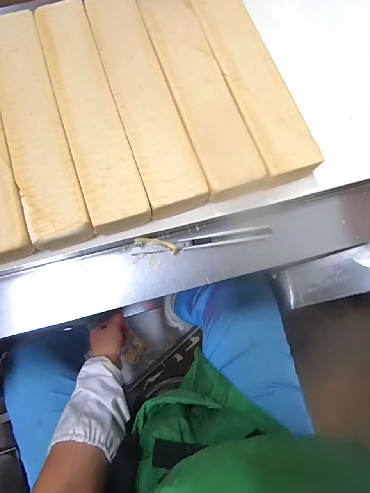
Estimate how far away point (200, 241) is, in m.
0.402
